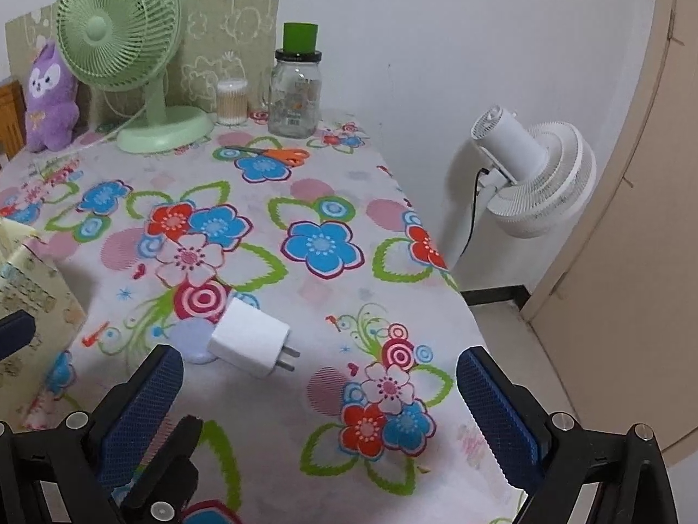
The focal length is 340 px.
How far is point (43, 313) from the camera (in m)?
0.178
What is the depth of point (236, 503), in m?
0.155
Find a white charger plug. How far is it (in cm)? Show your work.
Location: (247, 338)
Edges: (218, 323), (281, 356)
Span in pixels = √((281 - 218)² + (356 - 323)²) = 71 px
Actual span ≈ 4.7 cm
Distance = focal length × actual span / span in pixels = 340 × 4.7 / 71 = 22.5 cm
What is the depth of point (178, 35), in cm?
33.1
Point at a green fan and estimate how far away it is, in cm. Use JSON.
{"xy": [120, 6], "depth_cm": 27.1}
